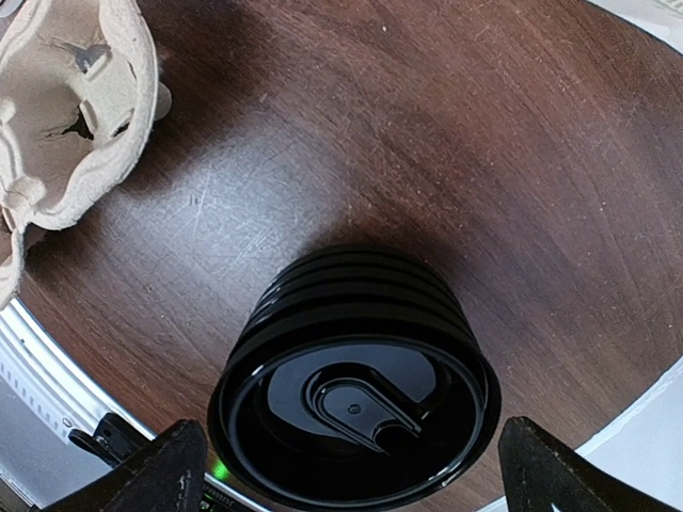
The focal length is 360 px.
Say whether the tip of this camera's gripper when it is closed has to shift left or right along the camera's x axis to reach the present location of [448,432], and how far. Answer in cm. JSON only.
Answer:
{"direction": "right", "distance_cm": 3.3}

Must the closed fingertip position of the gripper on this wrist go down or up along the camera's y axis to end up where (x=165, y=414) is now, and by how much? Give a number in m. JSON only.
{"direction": "down", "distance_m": 0.052}

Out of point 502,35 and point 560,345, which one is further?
point 560,345

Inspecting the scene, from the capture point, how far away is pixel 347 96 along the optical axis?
5.26 inches

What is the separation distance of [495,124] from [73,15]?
19.0 cm

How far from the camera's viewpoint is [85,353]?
0.644 ft

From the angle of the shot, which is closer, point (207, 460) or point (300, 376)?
point (300, 376)

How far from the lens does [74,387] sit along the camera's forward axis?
0.211 metres

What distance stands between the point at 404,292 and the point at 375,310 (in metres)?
0.016

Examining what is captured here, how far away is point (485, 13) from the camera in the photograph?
11.6cm

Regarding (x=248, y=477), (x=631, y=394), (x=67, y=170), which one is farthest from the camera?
(x=631, y=394)

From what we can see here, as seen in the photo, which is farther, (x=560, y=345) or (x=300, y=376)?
(x=560, y=345)

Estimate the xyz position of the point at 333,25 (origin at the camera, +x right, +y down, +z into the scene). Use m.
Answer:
(-0.005, -0.091, 0.125)

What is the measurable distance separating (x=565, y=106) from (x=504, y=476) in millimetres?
142

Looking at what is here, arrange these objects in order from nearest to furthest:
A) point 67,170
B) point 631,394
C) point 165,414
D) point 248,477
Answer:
1. point 248,477
2. point 67,170
3. point 631,394
4. point 165,414

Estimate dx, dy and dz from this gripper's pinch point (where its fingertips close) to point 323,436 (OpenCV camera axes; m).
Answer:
(-0.010, 0.014, 0.031)

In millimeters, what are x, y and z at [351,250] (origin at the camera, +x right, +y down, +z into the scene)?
(2, -1, 130)

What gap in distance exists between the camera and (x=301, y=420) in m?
0.119

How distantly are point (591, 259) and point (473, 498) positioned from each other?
17.9cm

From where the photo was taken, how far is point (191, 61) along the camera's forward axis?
0.134 metres

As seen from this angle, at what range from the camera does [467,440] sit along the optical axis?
10.4 cm

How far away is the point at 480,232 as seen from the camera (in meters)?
0.145

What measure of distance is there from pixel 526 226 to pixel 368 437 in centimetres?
10.6

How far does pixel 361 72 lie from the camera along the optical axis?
13.0cm

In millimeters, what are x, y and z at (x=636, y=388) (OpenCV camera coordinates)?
(178, 83, 162)

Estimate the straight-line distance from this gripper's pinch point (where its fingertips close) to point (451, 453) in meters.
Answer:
0.040

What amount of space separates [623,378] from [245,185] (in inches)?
9.05
